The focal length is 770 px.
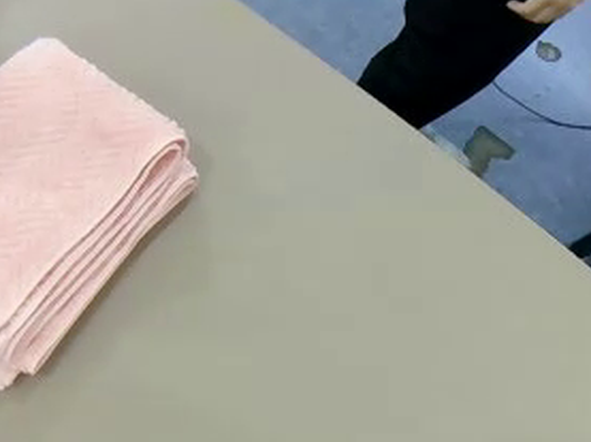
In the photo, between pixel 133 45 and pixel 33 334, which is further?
pixel 133 45

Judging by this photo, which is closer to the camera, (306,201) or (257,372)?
(257,372)

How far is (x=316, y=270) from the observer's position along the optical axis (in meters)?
0.666

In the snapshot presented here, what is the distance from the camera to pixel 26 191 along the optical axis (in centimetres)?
58.9

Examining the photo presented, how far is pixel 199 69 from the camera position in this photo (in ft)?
2.421

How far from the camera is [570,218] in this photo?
183.8 centimetres

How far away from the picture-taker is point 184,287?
0.635 metres

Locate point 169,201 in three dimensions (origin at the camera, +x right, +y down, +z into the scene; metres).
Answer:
(-0.106, -0.018, 0.645)

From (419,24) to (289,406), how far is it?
777mm

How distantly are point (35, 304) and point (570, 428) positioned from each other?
471 millimetres

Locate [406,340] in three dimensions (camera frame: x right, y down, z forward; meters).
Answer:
(0.096, 0.102, 0.654)

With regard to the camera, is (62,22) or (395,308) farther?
(62,22)

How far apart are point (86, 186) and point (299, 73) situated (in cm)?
26.0

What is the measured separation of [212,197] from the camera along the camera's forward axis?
2.222 feet

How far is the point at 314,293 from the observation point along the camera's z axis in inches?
25.83

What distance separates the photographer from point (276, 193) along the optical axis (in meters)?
0.692

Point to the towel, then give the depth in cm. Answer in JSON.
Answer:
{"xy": [13, 212], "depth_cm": 57.8}

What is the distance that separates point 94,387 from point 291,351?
163 mm
